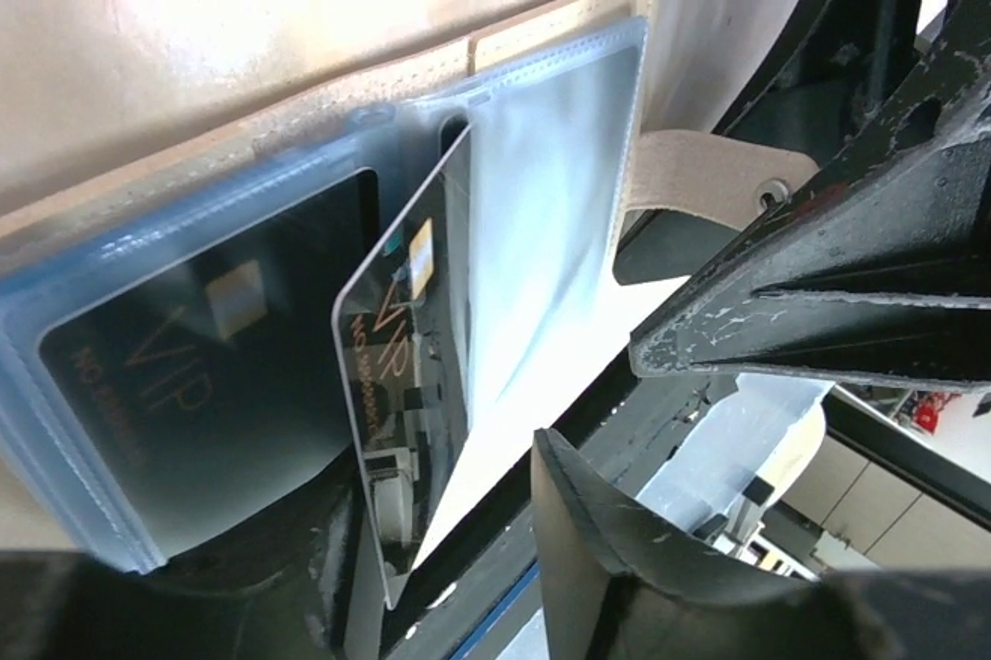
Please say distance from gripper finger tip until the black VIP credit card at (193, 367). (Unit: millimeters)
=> 68mm from the fingertips.
